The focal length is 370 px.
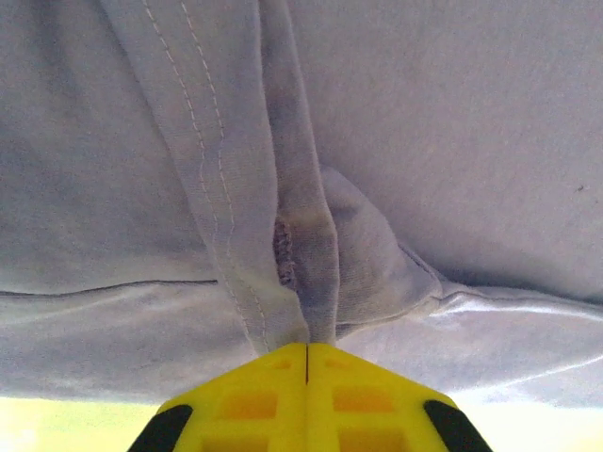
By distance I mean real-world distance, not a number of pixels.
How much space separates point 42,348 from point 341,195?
11.3cm

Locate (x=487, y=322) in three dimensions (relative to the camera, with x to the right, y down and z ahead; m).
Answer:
(0.076, 0.040, 0.151)

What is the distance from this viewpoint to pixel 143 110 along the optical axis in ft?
0.30

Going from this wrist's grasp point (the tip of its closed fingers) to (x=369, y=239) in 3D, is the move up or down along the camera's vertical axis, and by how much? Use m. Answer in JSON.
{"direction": "up", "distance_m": 0.031}

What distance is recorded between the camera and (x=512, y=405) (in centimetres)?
20.3

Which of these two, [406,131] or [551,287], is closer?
[406,131]

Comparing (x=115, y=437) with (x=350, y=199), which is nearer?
(x=350, y=199)

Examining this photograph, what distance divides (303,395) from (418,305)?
0.07 metres

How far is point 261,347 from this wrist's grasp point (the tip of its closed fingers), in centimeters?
2.6

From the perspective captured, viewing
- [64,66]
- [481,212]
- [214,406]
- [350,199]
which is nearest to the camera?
[214,406]

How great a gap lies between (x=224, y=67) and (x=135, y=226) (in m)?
0.05

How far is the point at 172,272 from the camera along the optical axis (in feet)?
0.37

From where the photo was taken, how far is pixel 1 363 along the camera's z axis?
124 mm

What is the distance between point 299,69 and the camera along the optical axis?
0.09m

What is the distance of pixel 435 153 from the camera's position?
113 mm

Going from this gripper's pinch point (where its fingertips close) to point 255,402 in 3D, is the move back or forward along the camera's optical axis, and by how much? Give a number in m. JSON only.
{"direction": "back", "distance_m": 0.023}

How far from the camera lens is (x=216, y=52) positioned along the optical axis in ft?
0.27

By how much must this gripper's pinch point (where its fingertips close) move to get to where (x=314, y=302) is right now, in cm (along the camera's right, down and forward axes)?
(0.2, -1.2, 1.7)

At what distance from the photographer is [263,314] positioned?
0.11 meters

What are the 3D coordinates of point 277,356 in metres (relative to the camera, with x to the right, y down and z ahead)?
(-0.005, 0.029, 0.083)

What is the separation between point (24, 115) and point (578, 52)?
5.81 inches

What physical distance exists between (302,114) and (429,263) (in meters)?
0.08

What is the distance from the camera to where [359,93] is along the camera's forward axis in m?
0.10

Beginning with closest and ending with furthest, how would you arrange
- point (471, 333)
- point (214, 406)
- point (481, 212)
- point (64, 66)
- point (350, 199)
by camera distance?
point (214, 406) < point (64, 66) < point (350, 199) < point (481, 212) < point (471, 333)

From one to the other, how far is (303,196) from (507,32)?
0.227 feet

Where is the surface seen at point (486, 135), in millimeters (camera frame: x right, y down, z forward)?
(56, -28, 112)

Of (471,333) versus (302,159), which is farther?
(471,333)
